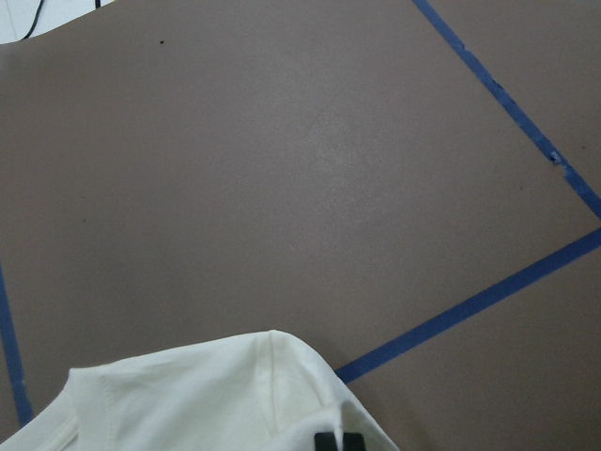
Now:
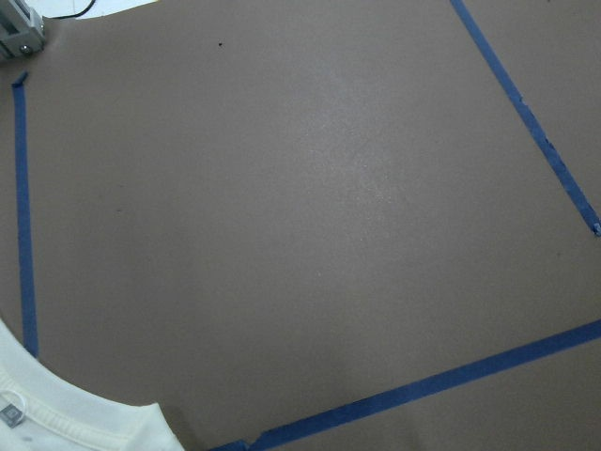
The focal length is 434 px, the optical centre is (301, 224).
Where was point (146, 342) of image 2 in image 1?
[131, 344]
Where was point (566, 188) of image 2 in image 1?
[519, 124]
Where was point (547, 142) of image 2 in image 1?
[495, 83]
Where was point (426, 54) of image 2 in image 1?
[365, 18]
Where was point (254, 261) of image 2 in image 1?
[225, 247]
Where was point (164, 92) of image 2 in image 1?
[113, 98]
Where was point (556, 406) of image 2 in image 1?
[540, 334]
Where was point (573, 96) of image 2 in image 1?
[513, 35]
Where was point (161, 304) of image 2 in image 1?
[140, 305]
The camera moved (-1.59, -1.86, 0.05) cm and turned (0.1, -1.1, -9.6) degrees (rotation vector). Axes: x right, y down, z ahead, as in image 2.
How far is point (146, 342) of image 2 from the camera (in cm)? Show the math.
Same point in image 1: (131, 344)
Lens distortion: small
With the camera's turn undone = (131, 344) rotated by (-0.1, 1.1, 9.6) degrees = (123, 315)
Parallax in y = 315 − 342 = -27 px
Pixels from centre = 315 − 224 = 91 px
Depth = (focal length × move down − pixels from centre × move ahead) ÷ parallax = (434 × (-1.86) − 91 × 0.05) ÷ (-27) = (-807.24 − 4.55) ÷ (-27) = -811.79 ÷ (-27) = 30.1 cm
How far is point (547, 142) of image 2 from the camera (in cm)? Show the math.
Same point in image 1: (495, 83)
Lens distortion: small
With the camera's turn undone = (495, 83) rotated by (-0.1, 1.1, 9.6) degrees = (526, 118)
Parallax in y = 118 − 142 = -24 px
Pixels from centre = 118 − 224 = -106 px
Depth = (focal length × move down − pixels from centre × move ahead) ÷ parallax = (434 × (-1.86) − (-106) × 0.05) ÷ (-24) = (-807.24 − (-5.3)) ÷ (-24) = -801.94 ÷ (-24) = 33.4 cm
